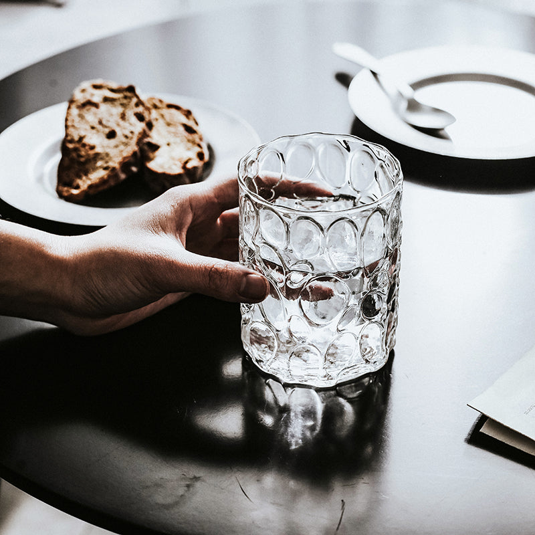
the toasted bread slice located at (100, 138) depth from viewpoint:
768 millimeters
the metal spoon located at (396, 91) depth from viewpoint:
799 millimeters
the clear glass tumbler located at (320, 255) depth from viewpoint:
519 millimeters
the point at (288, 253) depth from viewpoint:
521 millimeters
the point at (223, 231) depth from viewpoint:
644 millimeters
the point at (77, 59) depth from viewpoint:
886 millimeters
